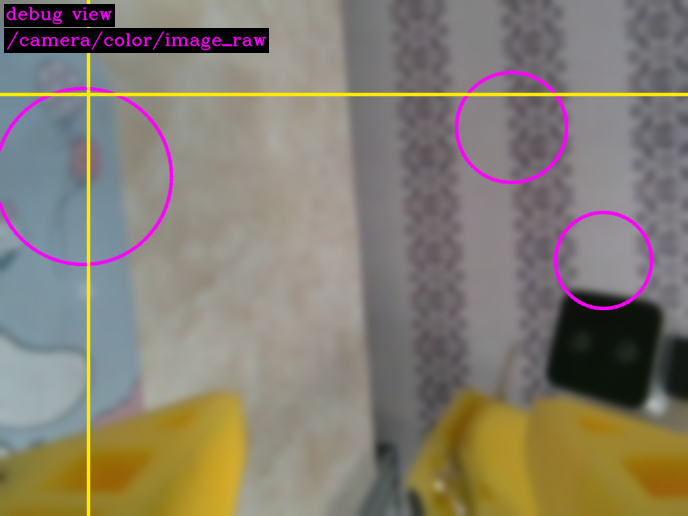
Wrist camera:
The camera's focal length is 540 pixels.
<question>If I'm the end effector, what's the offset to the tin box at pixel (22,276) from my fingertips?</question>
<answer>0.090 metres left, then 0.002 metres up, then 0.043 metres forward</answer>
